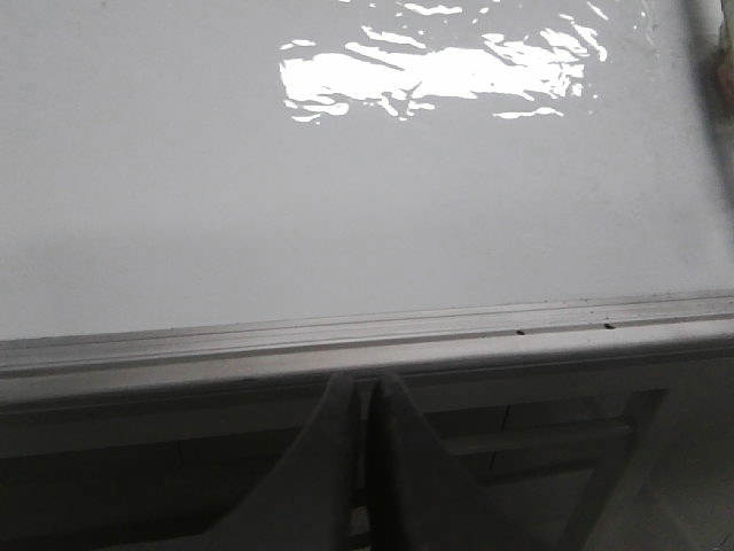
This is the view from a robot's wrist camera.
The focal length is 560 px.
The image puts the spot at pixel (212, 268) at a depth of 7.1 inches.
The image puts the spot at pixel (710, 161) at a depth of 8.7 inches.
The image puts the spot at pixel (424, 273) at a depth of 7.6 inches.
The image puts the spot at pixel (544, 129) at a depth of 8.3 inches.
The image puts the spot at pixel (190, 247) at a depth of 7.1 inches.
